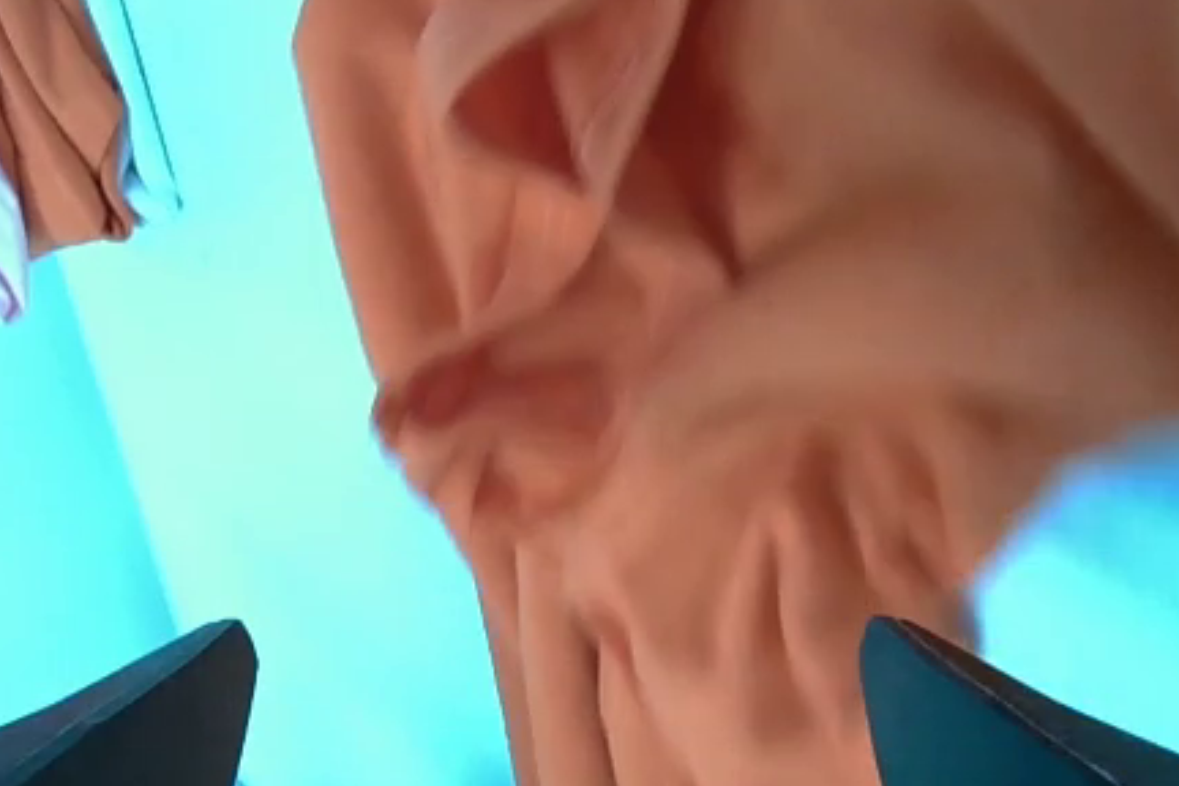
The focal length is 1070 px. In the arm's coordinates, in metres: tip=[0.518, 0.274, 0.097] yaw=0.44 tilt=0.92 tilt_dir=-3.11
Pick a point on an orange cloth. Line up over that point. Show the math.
Orange cloth: pixel (792, 195)
Going straight down, the gripper lands at: (843, 495)
Offset right in the picture ≈ -0.015 m
Offset up in the picture ≈ 0.049 m
Picture right, in the arm's axes = (cos(yaw), sin(yaw)) = (cos(0.44), sin(0.44)) = (0.905, 0.426)
Picture up, in the arm's axes = (-sin(yaw), cos(yaw)) = (-0.426, 0.905)
Move = offset right × picture right + offset up × picture up = -0.015 × (0.905, 0.426) + 0.049 × (-0.426, 0.905) = (-0.034, 0.038) m
New position = tip + move = (0.518, 0.274) + (-0.034, 0.038) = (0.484, 0.312) m
Distance to move = √((-0.034)² + 0.038²) = 0.051 m
Already lined up (within 0.02 m)? 0.051 ≥ 0.02, so no
